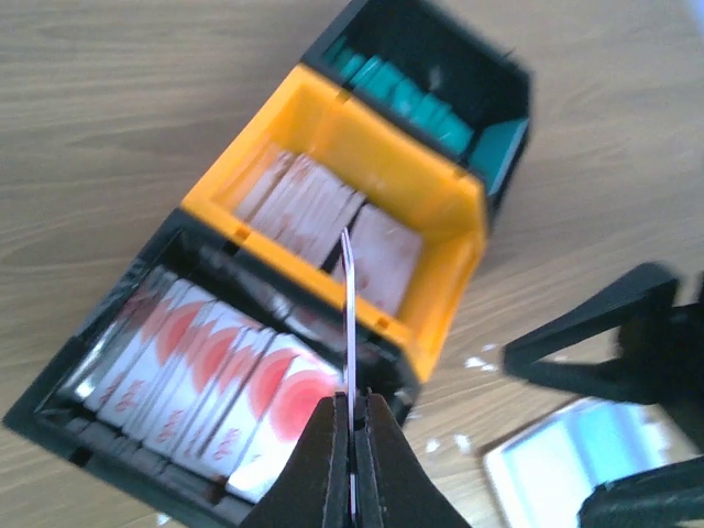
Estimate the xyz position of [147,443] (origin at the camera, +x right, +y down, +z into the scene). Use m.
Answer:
(-0.112, 0.097, 0.238)

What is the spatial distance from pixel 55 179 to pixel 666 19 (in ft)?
2.31

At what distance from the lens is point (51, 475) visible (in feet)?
0.77

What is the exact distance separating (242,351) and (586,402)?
27.6 centimetres

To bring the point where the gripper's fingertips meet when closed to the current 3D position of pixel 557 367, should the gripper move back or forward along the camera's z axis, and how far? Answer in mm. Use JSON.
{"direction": "forward", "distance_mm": 90}

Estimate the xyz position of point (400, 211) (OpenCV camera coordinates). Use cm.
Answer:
(3.8, -4.3, 32.5)

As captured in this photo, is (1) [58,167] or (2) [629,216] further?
(2) [629,216]

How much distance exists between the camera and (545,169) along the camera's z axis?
1.346 ft

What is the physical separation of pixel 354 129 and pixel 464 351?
18.4cm

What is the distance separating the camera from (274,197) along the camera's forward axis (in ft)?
1.00

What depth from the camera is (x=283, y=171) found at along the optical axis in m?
0.32

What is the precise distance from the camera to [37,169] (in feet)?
0.91

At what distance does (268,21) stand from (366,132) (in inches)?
6.69

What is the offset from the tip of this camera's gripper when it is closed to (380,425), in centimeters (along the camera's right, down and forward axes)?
(0.5, -0.6, -1.8)

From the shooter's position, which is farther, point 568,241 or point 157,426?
point 568,241

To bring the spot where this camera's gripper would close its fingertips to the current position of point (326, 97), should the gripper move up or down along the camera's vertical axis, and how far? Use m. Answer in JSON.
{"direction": "up", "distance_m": 0.140}

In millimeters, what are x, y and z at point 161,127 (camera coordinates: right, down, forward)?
(-136, -102, 309)

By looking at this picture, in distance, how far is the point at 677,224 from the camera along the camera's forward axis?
1.461 feet

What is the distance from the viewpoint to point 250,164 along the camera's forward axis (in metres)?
0.29

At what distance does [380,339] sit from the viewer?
0.23 metres

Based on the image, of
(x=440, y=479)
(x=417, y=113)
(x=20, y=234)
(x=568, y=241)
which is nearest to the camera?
(x=20, y=234)

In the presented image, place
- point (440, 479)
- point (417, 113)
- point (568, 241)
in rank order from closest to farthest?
point (440, 479) < point (417, 113) < point (568, 241)

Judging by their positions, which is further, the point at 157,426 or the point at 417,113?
the point at 417,113

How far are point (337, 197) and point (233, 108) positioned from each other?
0.11 meters

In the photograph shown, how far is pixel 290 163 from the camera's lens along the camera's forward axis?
0.32 m

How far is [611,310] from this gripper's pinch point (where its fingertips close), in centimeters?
13.0

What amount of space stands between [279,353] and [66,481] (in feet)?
0.44
